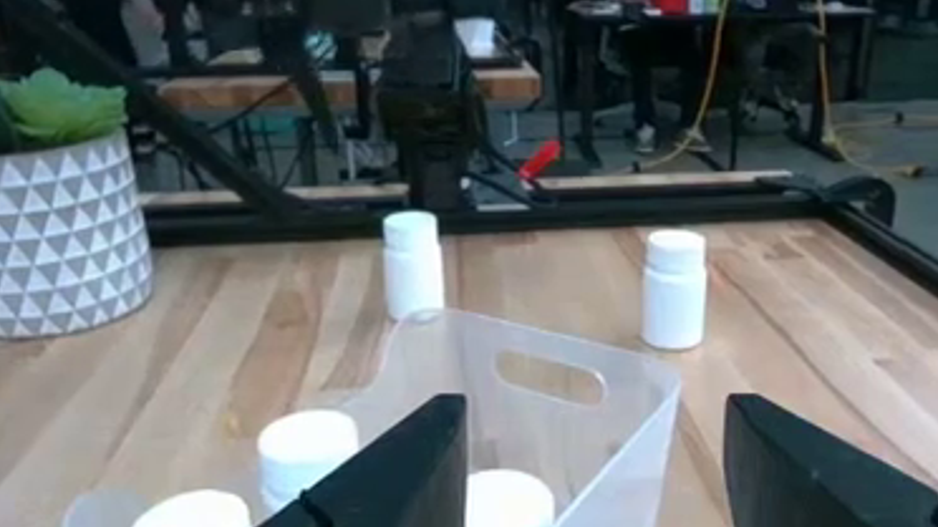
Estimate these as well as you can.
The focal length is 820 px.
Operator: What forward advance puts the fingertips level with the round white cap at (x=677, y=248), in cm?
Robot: About 39.4 cm
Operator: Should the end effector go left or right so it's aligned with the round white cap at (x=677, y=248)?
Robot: Right
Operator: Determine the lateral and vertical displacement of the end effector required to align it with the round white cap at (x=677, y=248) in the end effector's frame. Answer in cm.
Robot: Right 7.6 cm and down 9.1 cm
